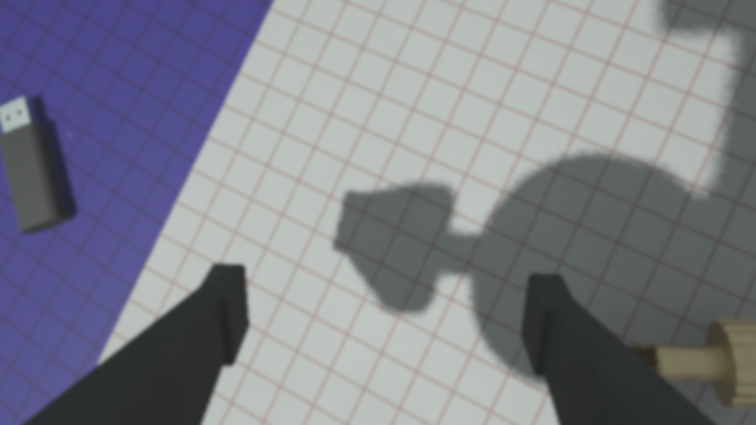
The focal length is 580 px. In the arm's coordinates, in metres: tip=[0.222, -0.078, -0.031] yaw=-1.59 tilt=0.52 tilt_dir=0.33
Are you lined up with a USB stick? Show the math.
USB stick: at (30, 168)
Going straight down, the gripper lands at: (414, 291)
Gap right in the picture ≈ -0.143 m
Gap up in the picture ≈ 0.039 m
Picture right, in the arm's axes = (cos(yaw), sin(yaw)) = (cos(-1.59), sin(-1.59)) = (-0.019, -1.000)
Picture up, in the arm's axes = (-sin(yaw), cos(yaw)) = (1.000, -0.019)
Move = gap right × picture right + gap up × picture up = -0.143 × (-0.019, -1.000) + 0.039 × (1.000, -0.019) = (0.042, 0.142) m
Goal = tip + move = (0.222, -0.078) + (0.042, 0.142) = (0.264, 0.064) m
Distance to move = √(0.042² + 0.142²) = 0.148 m
Lined up (within 0.02 m)? 0.148 ≥ 0.02, so no
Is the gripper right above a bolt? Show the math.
Bolt: at (723, 361)
Going straight down, the gripper lands at: (414, 291)
Gap right in the picture ≈ 0.089 m
Gap up in the picture ≈ -0.014 m
Picture right, in the arm's axes = (cos(yaw), sin(yaw)) = (cos(-1.59), sin(-1.59)) = (-0.019, -1.000)
Picture up, in the arm's axes = (-sin(yaw), cos(yaw)) = (1.000, -0.019)
Move = gap right × picture right + gap up × picture up = 0.089 × (-0.019, -1.000) + (-0.014) × (1.000, -0.019) = (-0.016, -0.089) m
Goal = tip + move = (0.222, -0.078) + (-0.016, -0.089) = (0.206, -0.167) m
Distance to move = √((-0.016)² + (-0.089)²) = 0.090 m
Lined up (within 0.02 m)? 0.090 ≥ 0.02, so no
